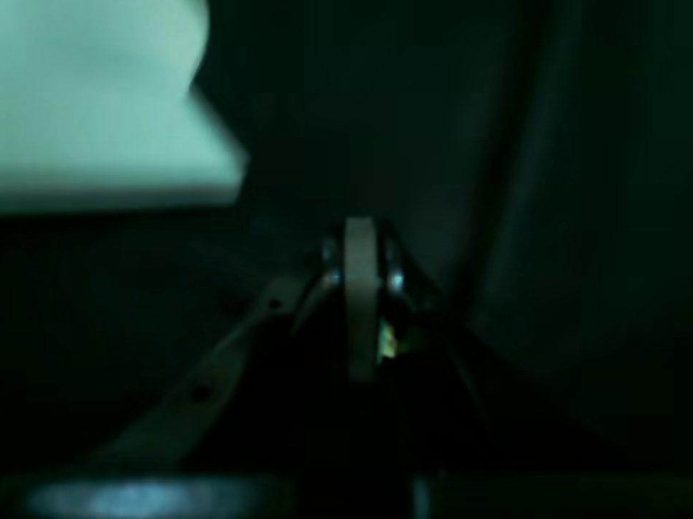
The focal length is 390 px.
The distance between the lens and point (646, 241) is 145mm.
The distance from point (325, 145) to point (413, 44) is 76mm.
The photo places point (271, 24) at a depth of 248mm.
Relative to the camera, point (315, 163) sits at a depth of 251mm.
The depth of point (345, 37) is 217mm.
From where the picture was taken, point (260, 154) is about 281mm away.
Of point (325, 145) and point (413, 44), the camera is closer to point (413, 44).
